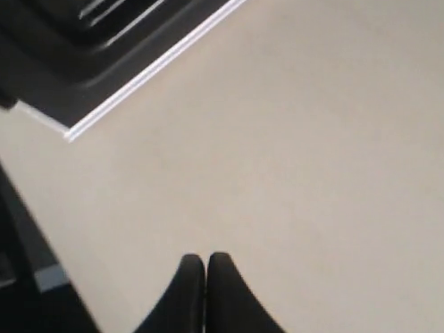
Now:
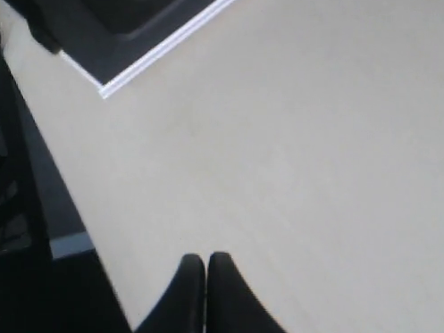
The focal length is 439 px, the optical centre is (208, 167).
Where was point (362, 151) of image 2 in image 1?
[335, 177]
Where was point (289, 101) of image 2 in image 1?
[258, 132]
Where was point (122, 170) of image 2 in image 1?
[95, 217]
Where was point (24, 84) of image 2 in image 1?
out of view
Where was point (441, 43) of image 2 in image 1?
[403, 62]
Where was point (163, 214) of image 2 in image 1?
[140, 260]
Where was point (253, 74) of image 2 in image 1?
[219, 107]
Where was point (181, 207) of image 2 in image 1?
[158, 251]
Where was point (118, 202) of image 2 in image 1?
[92, 250]
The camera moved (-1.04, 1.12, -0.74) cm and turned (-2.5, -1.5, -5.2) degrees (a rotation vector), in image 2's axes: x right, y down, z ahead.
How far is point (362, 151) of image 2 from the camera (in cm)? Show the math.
Same point in image 1: (335, 177)
Lens distortion: small
Without the rotation = (335, 177) rotated by (2.5, 1.5, 5.2) degrees = (347, 170)
Shift in y = 170 - 151 = 19 px
Pixels from centre = 170 - 167 = 3 px
Depth = (focal length * move down - pixels from centre * move ahead) / shift = (439 * 1.12 - 3 * (-0.74)) / 19 = (491.68 - (-2.22)) / 19 = 493.9 / 19 = 26.0 cm
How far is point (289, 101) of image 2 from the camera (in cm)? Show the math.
Same point in image 1: (258, 132)
Lens distortion: small
Without the rotation = (258, 132) rotated by (2.5, 1.5, 5.2) degrees = (274, 118)
Shift in y = 118 - 101 = 17 px
Pixels from centre = 118 - 167 = -49 px
Depth = (focal length * move down - pixels from centre * move ahead) / shift = (439 * 1.12 - (-49) * (-0.74)) / 17 = (491.68 - 36.26) / 17 = 455.42 / 17 = 26.8 cm
